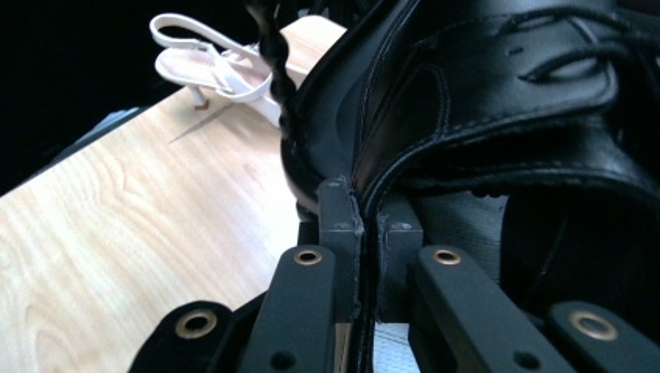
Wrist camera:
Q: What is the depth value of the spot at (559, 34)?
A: 0.095 m
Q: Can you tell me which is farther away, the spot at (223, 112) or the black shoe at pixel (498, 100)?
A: The spot at (223, 112)
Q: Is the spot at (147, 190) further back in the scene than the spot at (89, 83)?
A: Nope
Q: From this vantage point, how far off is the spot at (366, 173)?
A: 0.105 m
